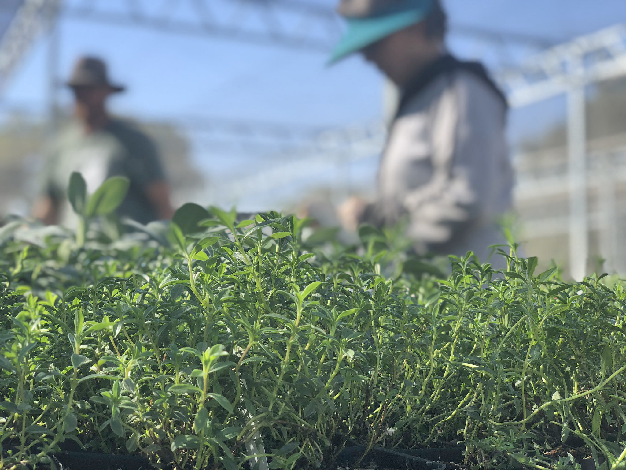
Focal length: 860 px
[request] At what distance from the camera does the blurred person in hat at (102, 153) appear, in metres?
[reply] 4.81 meters.
